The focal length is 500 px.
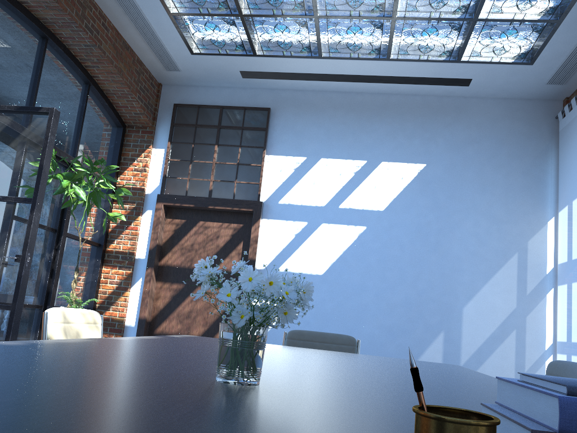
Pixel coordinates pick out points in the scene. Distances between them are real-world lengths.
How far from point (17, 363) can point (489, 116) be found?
6265mm

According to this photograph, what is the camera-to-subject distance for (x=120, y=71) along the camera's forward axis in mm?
5767

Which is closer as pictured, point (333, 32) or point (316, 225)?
point (333, 32)

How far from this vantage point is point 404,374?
200cm

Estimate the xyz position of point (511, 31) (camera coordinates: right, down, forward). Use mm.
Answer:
(2215, -2027, 4950)

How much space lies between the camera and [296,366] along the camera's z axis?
1822mm

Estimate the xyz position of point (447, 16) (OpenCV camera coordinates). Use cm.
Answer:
(154, -212, 482)

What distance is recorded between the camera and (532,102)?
6215mm

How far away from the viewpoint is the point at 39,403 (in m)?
0.74

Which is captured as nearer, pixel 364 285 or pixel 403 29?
pixel 403 29

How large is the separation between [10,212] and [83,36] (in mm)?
2192

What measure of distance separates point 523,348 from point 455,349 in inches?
29.8

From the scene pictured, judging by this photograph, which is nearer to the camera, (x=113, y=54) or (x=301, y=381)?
(x=301, y=381)

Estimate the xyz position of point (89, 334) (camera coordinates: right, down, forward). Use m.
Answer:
(-1.08, 0.53, 2.70)

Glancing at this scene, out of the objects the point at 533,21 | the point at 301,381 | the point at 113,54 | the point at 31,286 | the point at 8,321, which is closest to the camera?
the point at 301,381

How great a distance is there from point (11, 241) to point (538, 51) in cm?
532

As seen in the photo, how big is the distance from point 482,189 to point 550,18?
2.04m

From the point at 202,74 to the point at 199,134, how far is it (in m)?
0.77

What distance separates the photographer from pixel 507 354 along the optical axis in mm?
5721

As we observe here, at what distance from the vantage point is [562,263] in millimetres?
5622

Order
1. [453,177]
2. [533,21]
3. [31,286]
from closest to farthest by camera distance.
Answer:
[533,21] < [31,286] < [453,177]

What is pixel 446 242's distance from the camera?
6.03 metres

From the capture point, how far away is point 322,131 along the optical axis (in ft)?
21.3
